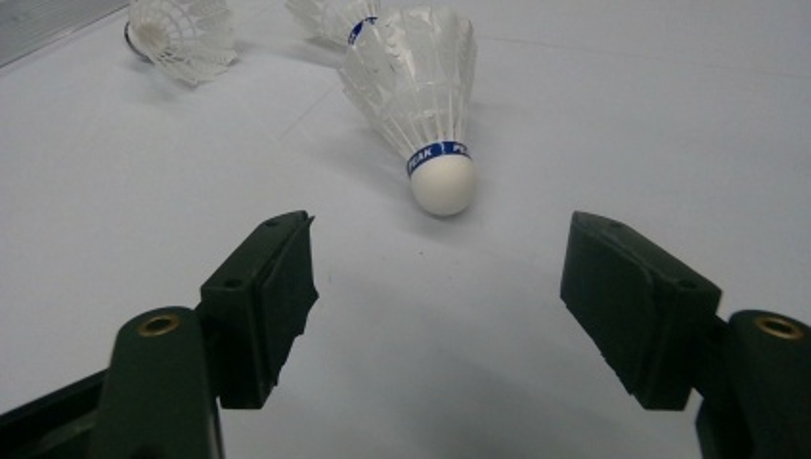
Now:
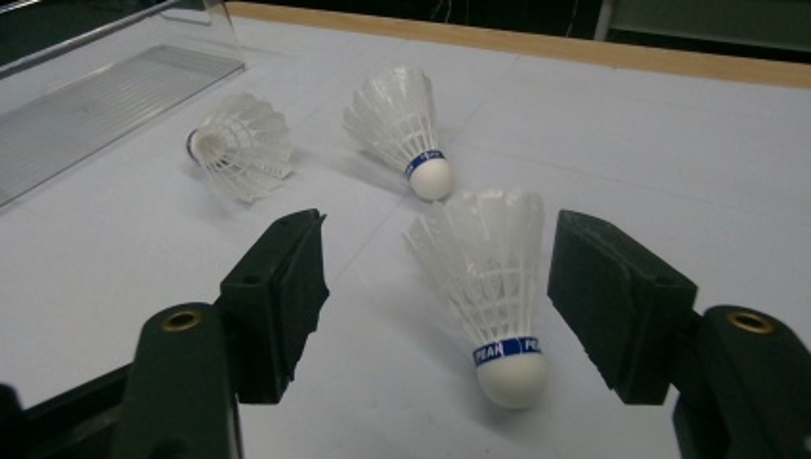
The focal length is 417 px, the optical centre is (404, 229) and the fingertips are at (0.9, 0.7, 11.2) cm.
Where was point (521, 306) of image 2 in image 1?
[450, 117]
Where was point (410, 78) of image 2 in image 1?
out of view
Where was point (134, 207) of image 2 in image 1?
[73, 97]
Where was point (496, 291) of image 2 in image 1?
[426, 103]
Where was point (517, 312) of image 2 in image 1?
[446, 122]
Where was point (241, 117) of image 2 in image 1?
[180, 1]
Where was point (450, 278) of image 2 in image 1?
[385, 102]
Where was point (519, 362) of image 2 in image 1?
[444, 161]
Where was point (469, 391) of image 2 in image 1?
[406, 211]
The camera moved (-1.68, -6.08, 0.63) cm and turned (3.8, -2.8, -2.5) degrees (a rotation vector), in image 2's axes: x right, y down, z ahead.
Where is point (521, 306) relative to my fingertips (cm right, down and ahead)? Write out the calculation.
Same point in image 1: (450, 117)
Lens distortion: small
Corrected for the turn = (450, 117) rotated by (-3.8, 2.8, 2.5) degrees = (474, 148)
Shift in y = 148 - 306 = -158 px
Pixels from centre = 148 - 229 = -81 px
Depth = (focal length * move down - pixels from centre * move ahead) / shift = (417 * (-6.08) - (-81) * 0.63) / (-158) = (-2535.36 - (-51.03)) / (-158) = -2484.33 / (-158) = 15.7 cm
Right of the camera = (x - centre x) * depth / focal length = (521 - 404) * 15.7 / 417 = 4.4 cm
Down from the camera = (y - centre y) * depth / focal length = (306 - 229) * 15.7 / 417 = 2.9 cm
From the fingertips = (right, down, depth) - fingertips = (4.4, 2.9, 15.7) - (0.9, 0.7, 11.2) = (3.5, 2.2, 4.5) cm
Would the fingertips close on that exact spot? no
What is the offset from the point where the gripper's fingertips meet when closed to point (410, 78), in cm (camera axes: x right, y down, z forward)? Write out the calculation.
Same point in image 1: out of view, so can't triangulate
Depth: about 25.0 cm
Right of the camera = (x - centre x) * depth / focal length = (410 - 404) * 25.0 / 417 = 0.4 cm
Down from the camera = (y - centre y) * depth / focal length = (78 - 229) * 25.0 / 417 = -9.1 cm
From the fingertips = (right, down, depth) - fingertips = (0.4, -9.1, 25.0) - (0.9, 0.7, 11.2) = (-0.5, -9.8, 13.8) cm
Would the fingertips close on that exact spot? no
